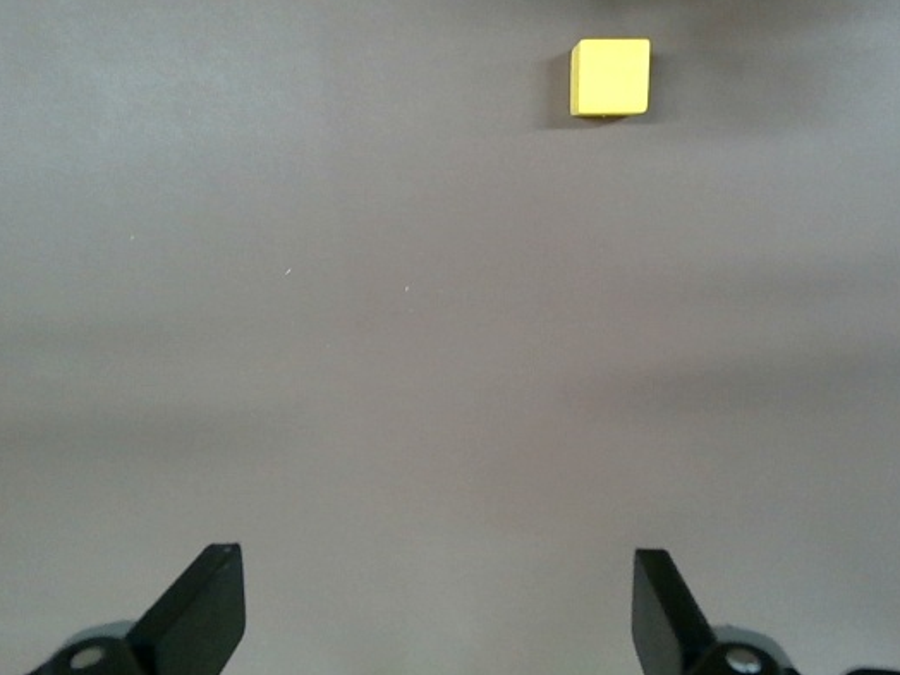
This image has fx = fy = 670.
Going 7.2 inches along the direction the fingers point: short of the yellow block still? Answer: yes
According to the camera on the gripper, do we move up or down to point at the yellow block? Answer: up
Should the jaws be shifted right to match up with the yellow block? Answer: yes
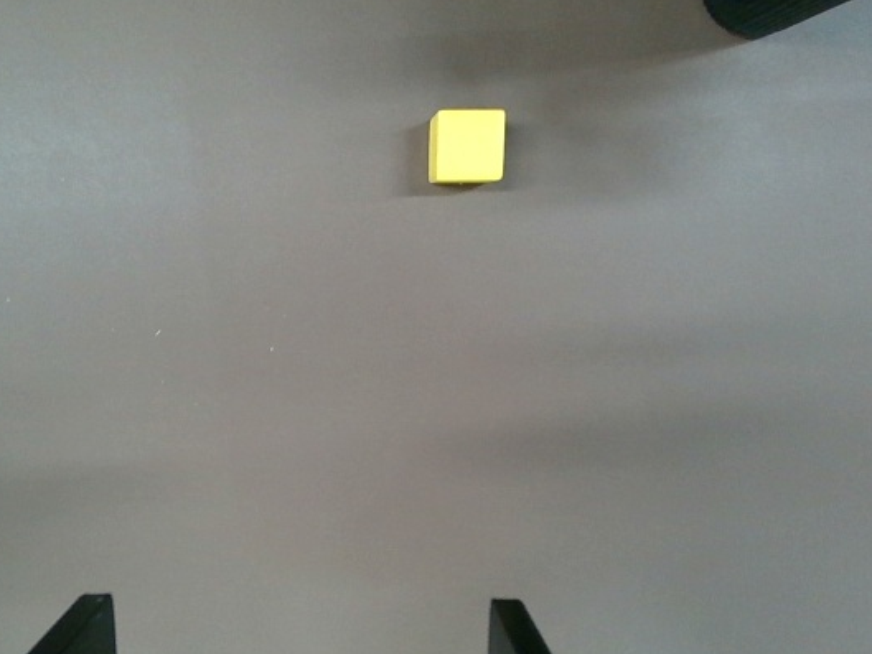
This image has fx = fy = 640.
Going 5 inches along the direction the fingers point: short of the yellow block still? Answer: yes
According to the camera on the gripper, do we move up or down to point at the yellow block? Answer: up
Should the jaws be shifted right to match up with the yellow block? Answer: yes
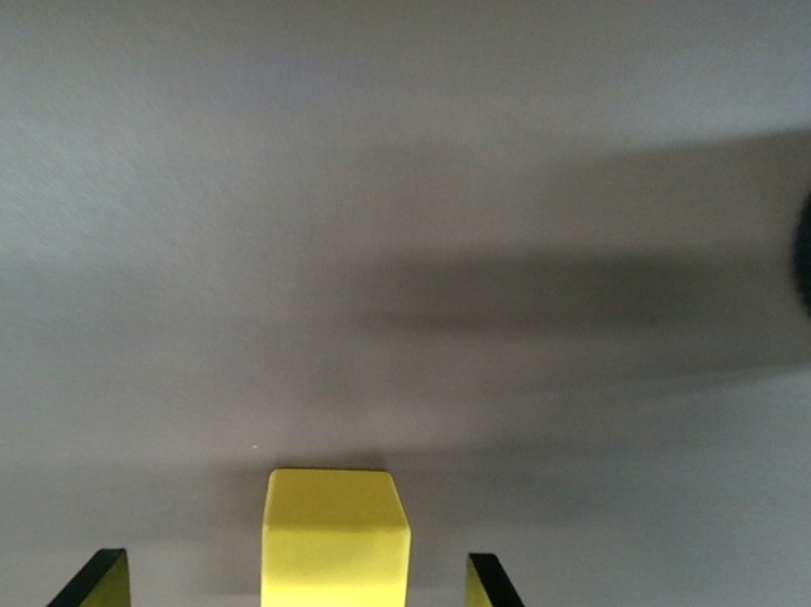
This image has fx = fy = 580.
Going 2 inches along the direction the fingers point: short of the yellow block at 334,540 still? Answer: no
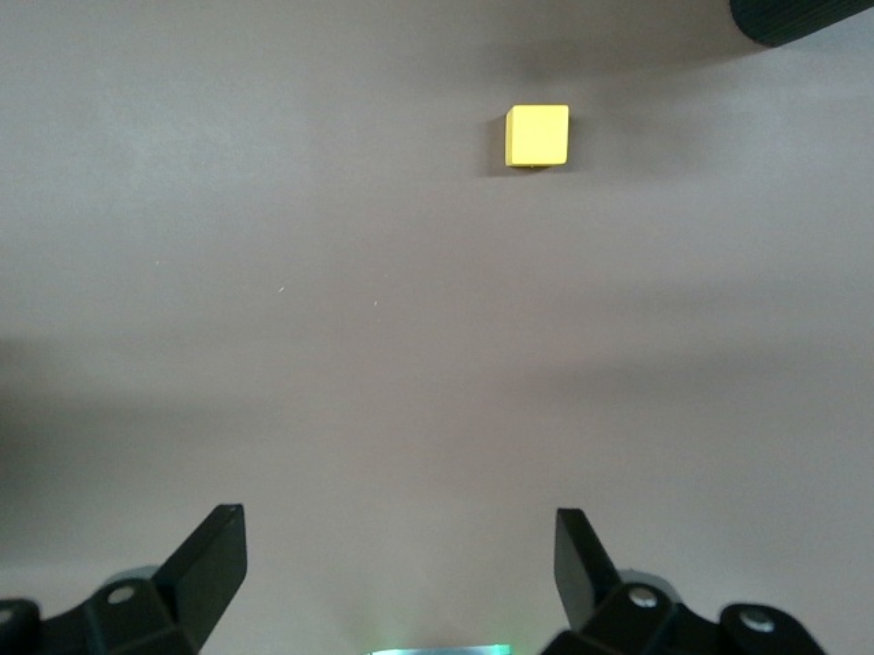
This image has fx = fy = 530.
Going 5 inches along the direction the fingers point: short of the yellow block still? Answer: yes
